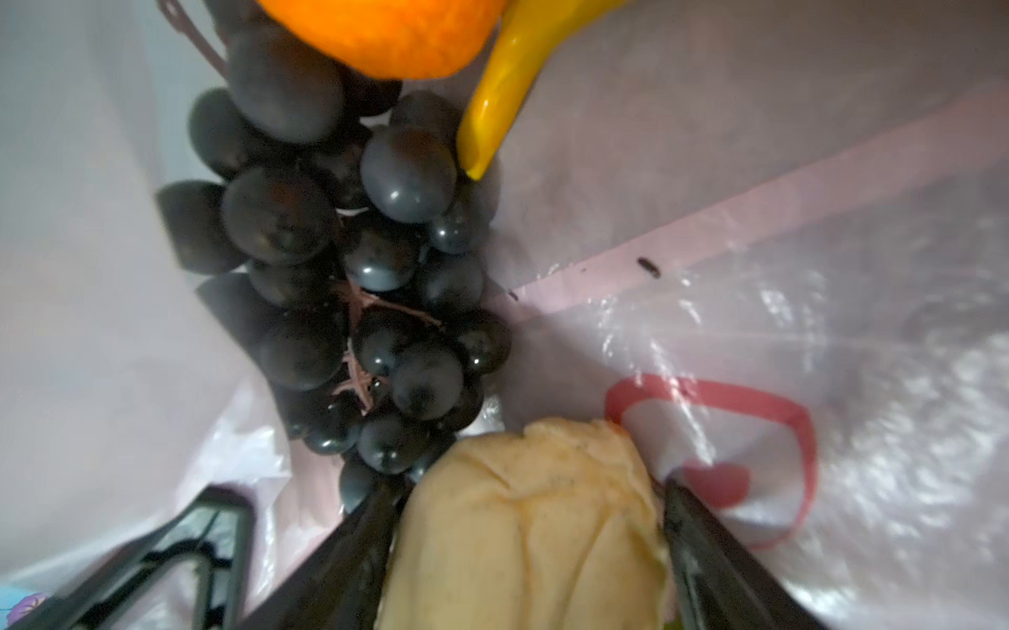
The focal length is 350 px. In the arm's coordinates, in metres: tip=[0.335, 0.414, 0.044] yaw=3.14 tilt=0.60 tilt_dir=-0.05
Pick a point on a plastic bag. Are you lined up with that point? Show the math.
Plastic bag: at (769, 147)
Where the gripper would land if it went straight down: (523, 506)
Gap right in the picture: about 0.035 m
Gap up in the picture: about 0.083 m
Picture right, in the arm's axes = (cos(yaw), sin(yaw)) = (cos(3.14), sin(3.14)) = (-1.000, 0.002)
Picture up, in the arm's axes = (-sin(yaw), cos(yaw)) = (-0.002, -1.000)
Move = gap right * picture right + gap up * picture up = 0.035 * (-1.000, 0.002) + 0.083 * (-0.002, -1.000) = (-0.035, -0.083) m
New position = tip + move = (0.335, 0.414) + (-0.035, -0.083) = (0.300, 0.331) m
Length of the move = sqrt((-0.035)^2 + (-0.083)^2) = 0.090 m
Lined up (within 0.02 m)? 0.090 >= 0.02, so no
